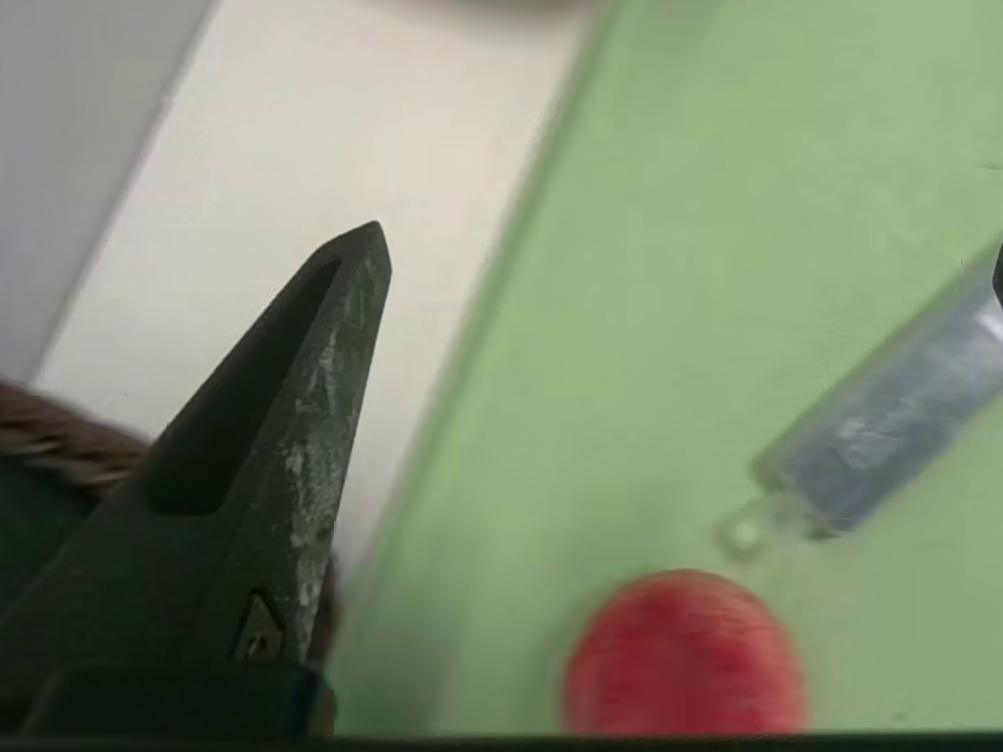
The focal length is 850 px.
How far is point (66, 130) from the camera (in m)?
0.323
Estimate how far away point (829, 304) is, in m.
0.294
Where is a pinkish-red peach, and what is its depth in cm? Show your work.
Location: (684, 653)
Endpoints: (570, 651), (796, 651)
Apparent size = 796 - 570 = 226 px
Actual size ≈ 6.3 cm
Depth = focal length * actual size / apparent size = 850 * 6.3 / 226 = 23.7 cm
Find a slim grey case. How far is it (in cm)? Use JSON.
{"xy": [902, 425], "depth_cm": 27.0}
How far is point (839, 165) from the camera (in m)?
0.303
